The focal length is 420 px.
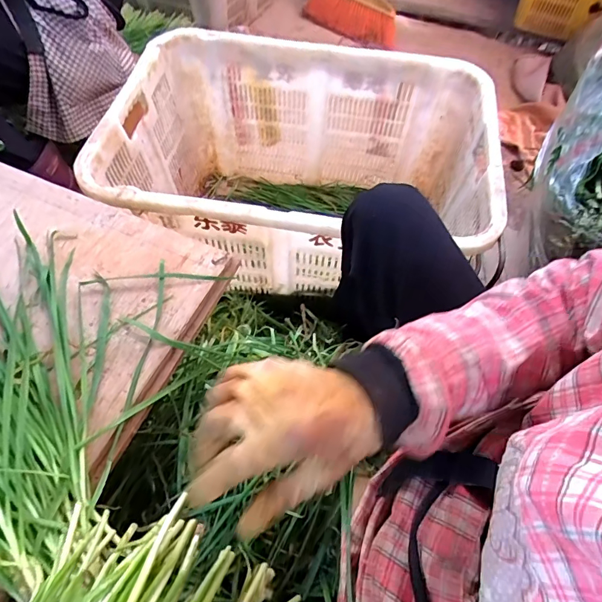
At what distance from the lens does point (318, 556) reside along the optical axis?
0.54m

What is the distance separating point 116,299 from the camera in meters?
0.49

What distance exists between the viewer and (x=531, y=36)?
5.144 feet

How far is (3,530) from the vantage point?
34.1 centimetres

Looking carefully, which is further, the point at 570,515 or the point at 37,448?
the point at 37,448

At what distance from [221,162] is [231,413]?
3.102ft

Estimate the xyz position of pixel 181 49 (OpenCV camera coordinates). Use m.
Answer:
(-0.245, -0.514, 0.850)

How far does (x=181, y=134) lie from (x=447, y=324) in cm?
85.4

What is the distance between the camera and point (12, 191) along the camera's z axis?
579mm

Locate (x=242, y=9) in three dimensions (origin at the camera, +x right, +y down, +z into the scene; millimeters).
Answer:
(-197, -985, 1403)

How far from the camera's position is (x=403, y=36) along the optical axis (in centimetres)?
134.3

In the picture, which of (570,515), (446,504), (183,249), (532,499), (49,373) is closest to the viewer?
(570,515)

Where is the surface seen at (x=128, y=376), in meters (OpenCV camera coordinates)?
(-0.185, 0.081, 0.445)

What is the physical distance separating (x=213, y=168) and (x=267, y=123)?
0.676 ft

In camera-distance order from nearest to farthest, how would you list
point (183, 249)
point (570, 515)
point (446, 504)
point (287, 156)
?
point (570, 515)
point (446, 504)
point (183, 249)
point (287, 156)

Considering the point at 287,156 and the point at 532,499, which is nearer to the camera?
the point at 532,499

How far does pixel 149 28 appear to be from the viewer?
1.35 metres

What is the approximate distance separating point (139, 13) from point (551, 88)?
1.31 m

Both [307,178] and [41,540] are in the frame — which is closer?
[41,540]

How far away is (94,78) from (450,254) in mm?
815

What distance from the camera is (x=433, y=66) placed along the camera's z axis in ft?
2.57

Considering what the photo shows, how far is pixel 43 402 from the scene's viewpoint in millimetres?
426

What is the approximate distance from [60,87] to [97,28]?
0.14m
